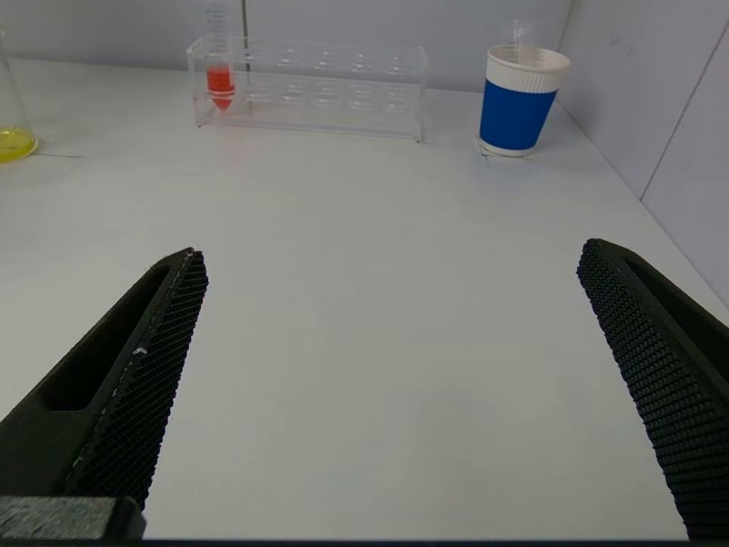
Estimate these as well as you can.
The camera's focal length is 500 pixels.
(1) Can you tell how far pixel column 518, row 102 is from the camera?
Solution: 47.0 centimeters.
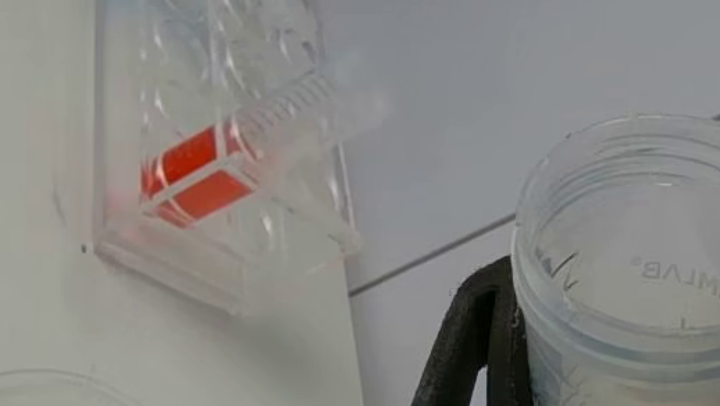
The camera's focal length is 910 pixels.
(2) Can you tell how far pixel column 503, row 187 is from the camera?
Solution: 51.3 centimeters.
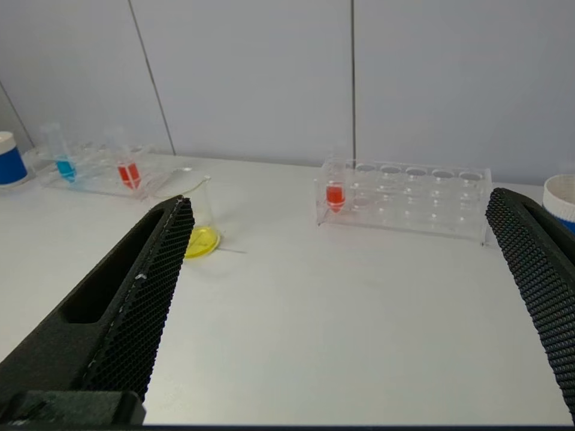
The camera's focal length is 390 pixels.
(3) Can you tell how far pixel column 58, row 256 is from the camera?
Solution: 58.6 centimeters.
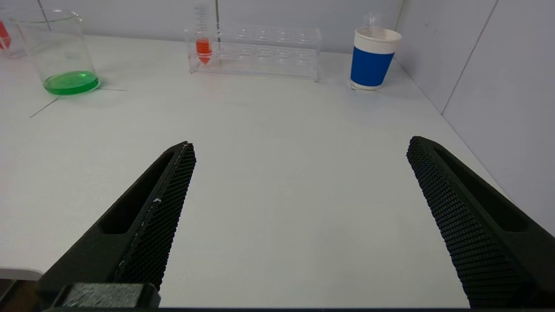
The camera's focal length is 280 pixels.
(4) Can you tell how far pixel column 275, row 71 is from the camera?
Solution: 53.3 centimeters.
